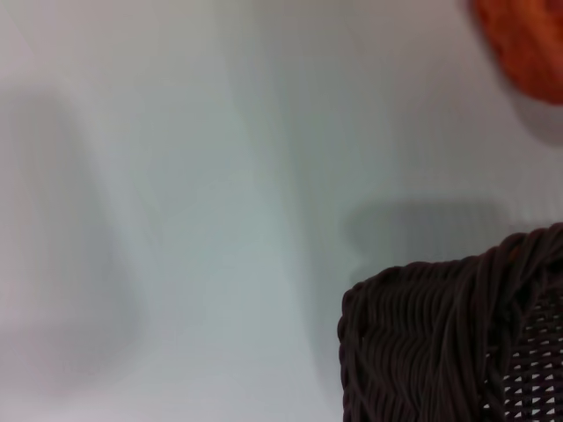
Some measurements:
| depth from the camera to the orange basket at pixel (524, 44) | 30.3 centimetres |
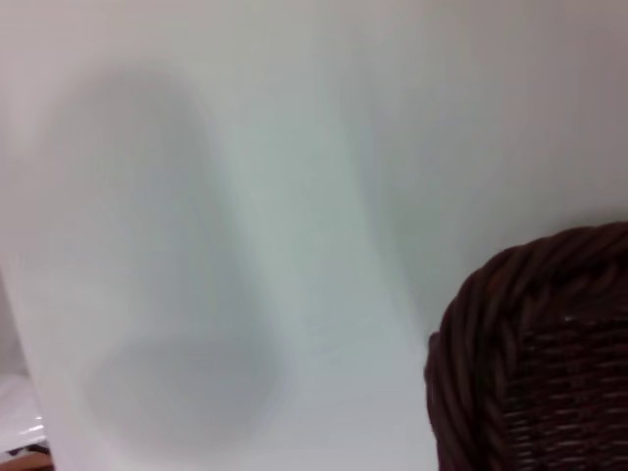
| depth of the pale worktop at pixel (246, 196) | 26.4 centimetres |
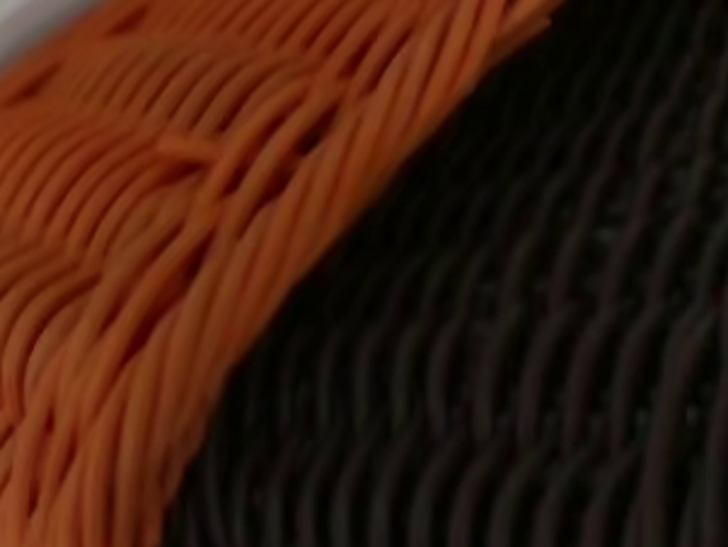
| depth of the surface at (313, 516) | 16.8 centimetres |
